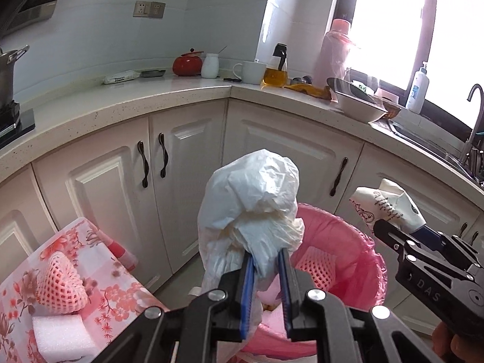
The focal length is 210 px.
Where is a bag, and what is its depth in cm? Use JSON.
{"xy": [251, 205], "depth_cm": 10.2}
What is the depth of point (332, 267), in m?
0.34
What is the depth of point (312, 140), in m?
0.56
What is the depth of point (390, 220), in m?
0.17
